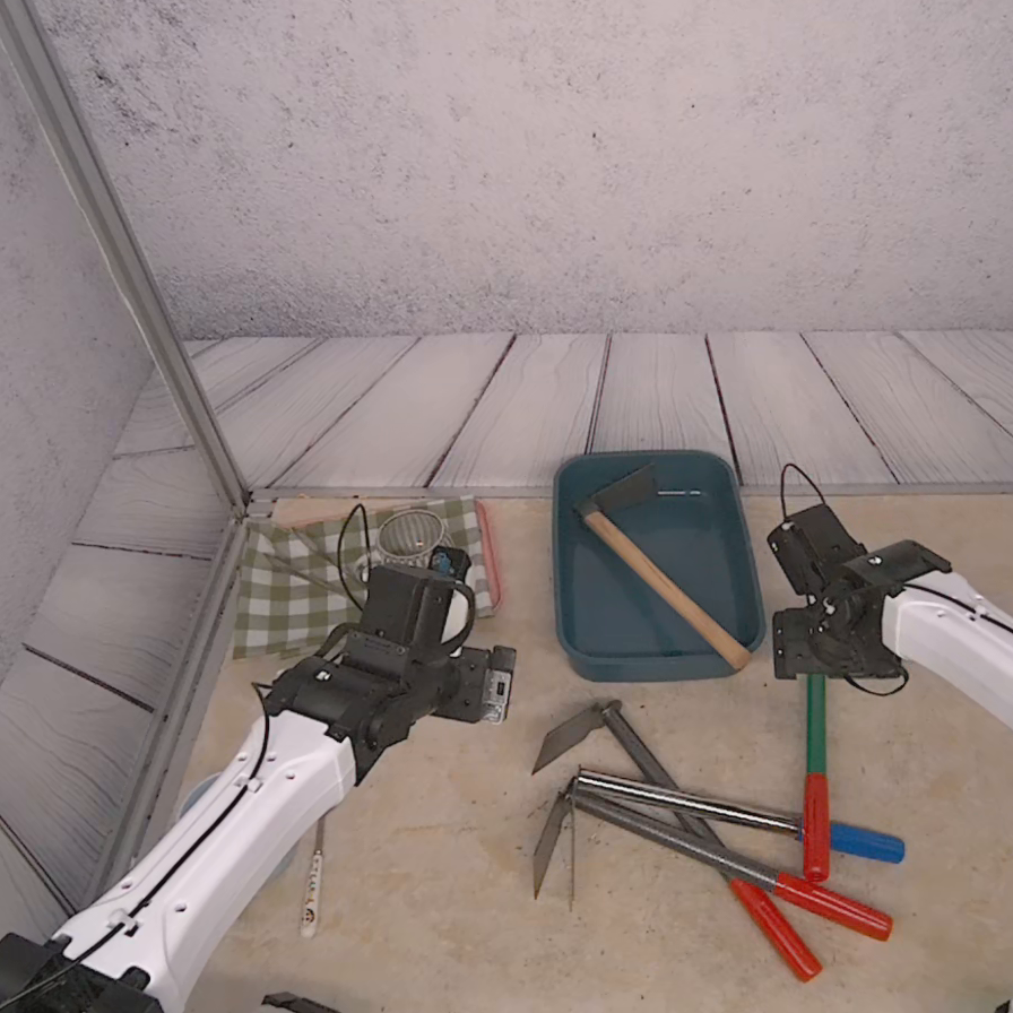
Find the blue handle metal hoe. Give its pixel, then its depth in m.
(865, 842), 0.867 m
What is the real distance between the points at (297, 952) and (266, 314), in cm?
72.8
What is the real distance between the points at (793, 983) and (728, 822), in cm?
15.8
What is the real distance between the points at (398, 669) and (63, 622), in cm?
47.1
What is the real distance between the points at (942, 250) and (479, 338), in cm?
56.4
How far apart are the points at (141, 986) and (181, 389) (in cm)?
86.4
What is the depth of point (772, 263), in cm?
101.2
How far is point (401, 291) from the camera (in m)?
1.036
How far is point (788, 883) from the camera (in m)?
0.829
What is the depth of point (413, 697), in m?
0.613
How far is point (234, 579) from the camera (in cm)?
114.7
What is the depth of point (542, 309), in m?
1.054
